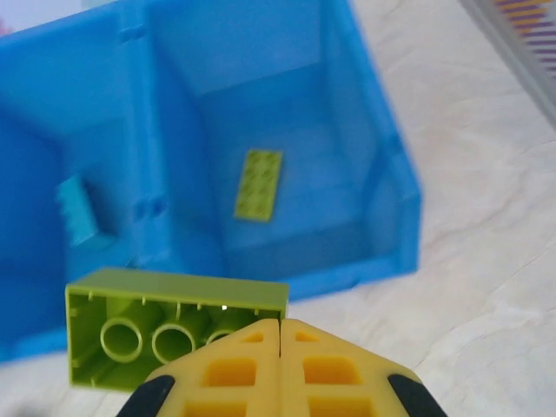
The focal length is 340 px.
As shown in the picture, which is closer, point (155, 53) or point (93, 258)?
point (155, 53)

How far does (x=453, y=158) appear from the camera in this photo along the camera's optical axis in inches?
11.78

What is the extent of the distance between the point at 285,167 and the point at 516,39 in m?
0.27

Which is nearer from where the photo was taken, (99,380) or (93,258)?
(99,380)

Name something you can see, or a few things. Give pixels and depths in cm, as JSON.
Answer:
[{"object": "lime green brick", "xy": [259, 184], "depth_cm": 30.2}]

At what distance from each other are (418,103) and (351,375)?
1.014 feet

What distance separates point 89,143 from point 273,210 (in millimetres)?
208

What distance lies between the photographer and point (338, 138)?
31.0cm

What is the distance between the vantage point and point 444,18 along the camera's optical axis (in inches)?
13.65

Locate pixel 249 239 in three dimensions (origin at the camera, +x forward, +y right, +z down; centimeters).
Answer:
(29.8, -2.1, 2.6)

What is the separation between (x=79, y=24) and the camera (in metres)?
0.25

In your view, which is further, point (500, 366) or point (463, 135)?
point (463, 135)

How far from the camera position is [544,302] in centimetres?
25.7

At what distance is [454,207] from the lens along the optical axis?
0.940ft

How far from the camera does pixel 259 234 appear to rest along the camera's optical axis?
0.30 meters

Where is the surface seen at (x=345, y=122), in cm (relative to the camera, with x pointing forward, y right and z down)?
(28.1, 5.9, -7.2)

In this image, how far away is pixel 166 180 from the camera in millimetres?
209

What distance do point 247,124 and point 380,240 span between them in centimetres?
16.7
